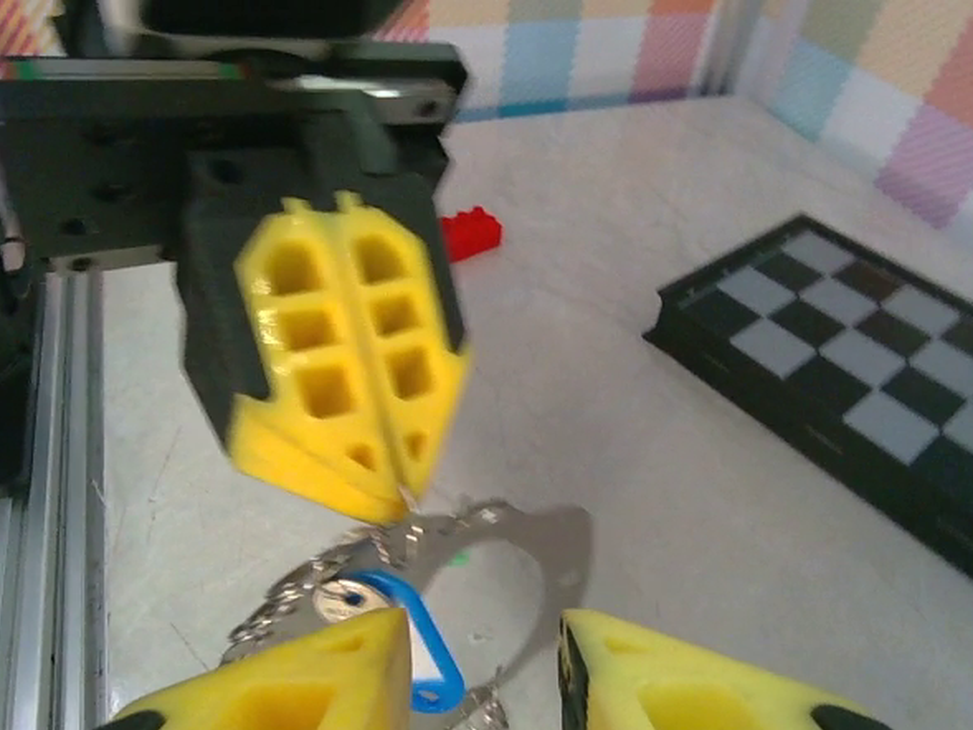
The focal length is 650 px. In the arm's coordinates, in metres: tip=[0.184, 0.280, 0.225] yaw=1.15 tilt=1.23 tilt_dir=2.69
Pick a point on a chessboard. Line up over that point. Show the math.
Chessboard: at (873, 370)
Spot straight below the gripper: below the image
Offset right in the image ≈ 0.257 m
Offset up in the image ≈ 0.249 m
Image right, in the arm's axes = (cos(yaw), sin(yaw)) = (cos(1.15), sin(1.15)) = (0.408, 0.913)
Image up, in the arm's axes = (-sin(yaw), cos(yaw)) = (-0.913, 0.408)
Move = offset right × image right + offset up × image up = 0.257 × (0.408, 0.913) + 0.249 × (-0.913, 0.408) = (-0.122, 0.336) m
New position = tip + move = (0.184, 0.280) + (-0.122, 0.336) = (0.062, 0.616) m
Length of the move = √((-0.122)² + 0.336²) = 0.357 m
Lined up before moving (within 0.02 m)? 0.357 ≥ 0.02, so no
